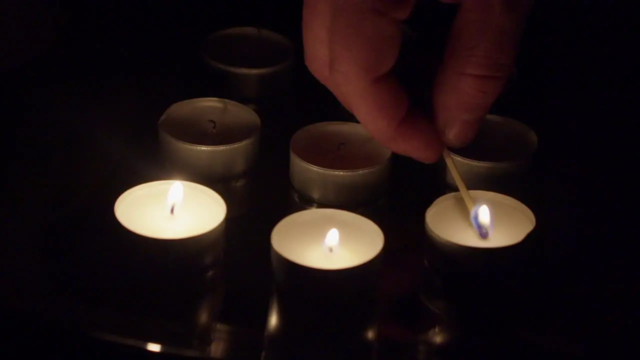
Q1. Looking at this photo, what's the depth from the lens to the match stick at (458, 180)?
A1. 39.6 cm.

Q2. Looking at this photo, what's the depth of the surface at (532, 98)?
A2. 49.8 cm.

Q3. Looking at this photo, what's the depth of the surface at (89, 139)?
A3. 44.8 cm.

